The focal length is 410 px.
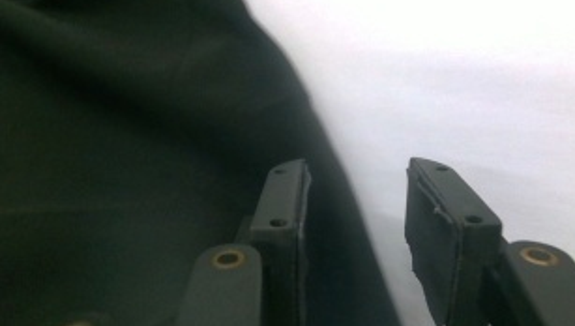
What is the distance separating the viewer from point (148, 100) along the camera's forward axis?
18.7 centimetres

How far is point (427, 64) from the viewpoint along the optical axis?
166 millimetres

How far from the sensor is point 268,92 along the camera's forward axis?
0.594 ft

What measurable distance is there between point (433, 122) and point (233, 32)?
0.331 feet

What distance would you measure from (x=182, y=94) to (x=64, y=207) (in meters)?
0.068

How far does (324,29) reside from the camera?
0.191 m

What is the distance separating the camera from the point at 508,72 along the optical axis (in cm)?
15.2

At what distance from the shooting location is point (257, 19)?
0.208 metres

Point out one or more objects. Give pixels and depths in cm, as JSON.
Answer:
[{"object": "cloth", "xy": [96, 132], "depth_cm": 19.2}]

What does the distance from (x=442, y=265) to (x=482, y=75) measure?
0.345 feet

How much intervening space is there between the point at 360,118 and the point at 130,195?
10.3 cm

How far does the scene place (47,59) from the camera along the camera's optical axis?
201 millimetres

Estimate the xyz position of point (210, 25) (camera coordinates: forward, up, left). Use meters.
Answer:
(0.197, 0.065, 0.036)

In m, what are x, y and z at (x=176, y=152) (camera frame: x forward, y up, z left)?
(0.185, 0.005, 0.048)

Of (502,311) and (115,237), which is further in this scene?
(115,237)

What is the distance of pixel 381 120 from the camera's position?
166 millimetres
